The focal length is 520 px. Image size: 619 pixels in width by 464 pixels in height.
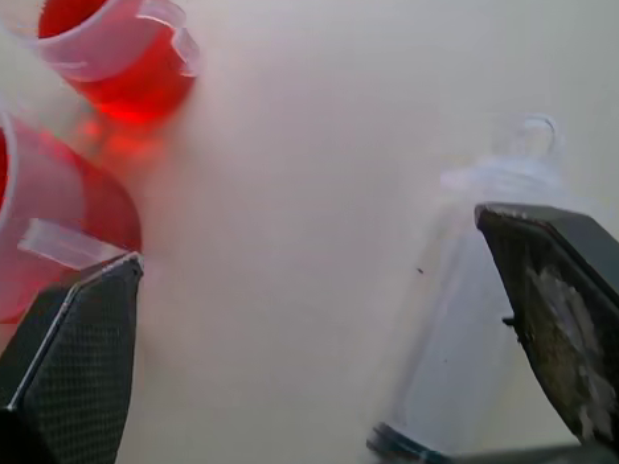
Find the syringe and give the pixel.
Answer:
(470, 312)

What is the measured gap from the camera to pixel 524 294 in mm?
88

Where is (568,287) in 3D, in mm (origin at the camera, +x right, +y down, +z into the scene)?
(35, 8, 75)

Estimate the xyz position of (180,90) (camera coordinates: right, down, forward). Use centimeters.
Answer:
(-6.6, -7.3, 26.1)

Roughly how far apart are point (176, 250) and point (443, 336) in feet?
0.413

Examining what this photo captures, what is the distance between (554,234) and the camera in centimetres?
7.8

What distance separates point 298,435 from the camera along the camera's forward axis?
0.219 meters

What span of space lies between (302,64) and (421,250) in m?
0.111

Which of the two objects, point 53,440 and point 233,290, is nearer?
point 53,440

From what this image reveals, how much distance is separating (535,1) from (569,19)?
0.018m

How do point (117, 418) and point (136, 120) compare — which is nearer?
point (117, 418)

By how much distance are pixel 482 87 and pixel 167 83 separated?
0.501 ft

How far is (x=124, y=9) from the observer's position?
0.687 feet

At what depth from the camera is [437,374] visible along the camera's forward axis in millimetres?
220

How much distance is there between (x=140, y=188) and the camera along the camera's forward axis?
25.4 centimetres

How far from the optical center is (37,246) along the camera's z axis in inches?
7.11

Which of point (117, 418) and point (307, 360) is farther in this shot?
point (307, 360)

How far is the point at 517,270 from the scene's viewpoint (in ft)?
0.291
